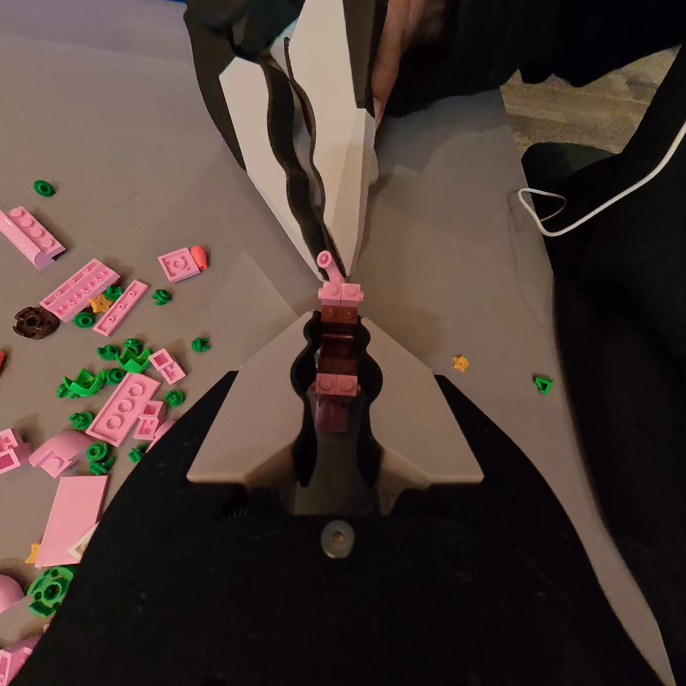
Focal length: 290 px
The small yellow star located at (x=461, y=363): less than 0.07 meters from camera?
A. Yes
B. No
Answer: B.
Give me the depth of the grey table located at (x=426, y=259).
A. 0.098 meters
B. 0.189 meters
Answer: B.
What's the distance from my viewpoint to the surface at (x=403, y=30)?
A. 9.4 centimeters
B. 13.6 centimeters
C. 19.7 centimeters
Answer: B.
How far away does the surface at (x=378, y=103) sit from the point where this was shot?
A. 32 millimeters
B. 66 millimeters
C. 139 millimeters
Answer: C.
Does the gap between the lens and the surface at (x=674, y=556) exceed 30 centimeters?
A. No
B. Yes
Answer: A.
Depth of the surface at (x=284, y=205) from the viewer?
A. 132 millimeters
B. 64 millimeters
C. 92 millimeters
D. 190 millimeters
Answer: A.
